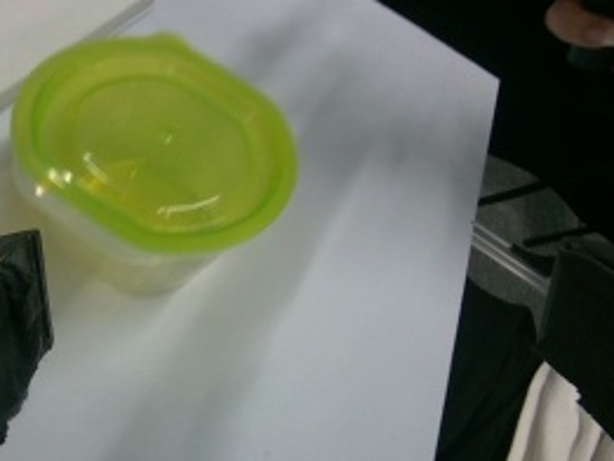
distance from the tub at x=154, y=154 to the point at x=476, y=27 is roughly 45.2 in
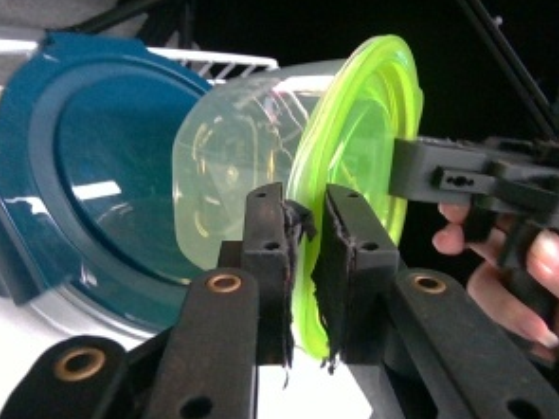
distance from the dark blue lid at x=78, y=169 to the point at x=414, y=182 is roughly 5.2 in
